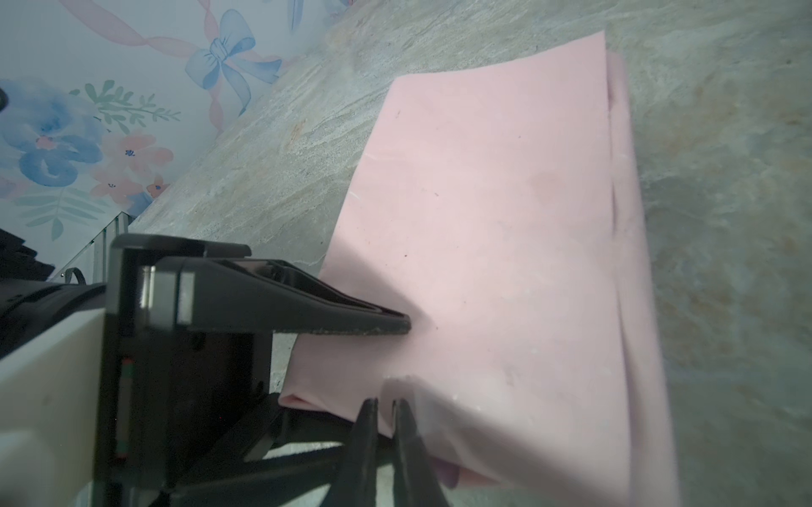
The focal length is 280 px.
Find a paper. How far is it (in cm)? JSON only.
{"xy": [489, 236], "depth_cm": 12.3}
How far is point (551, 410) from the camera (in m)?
0.09
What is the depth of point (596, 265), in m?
0.10
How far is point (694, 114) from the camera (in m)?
0.19
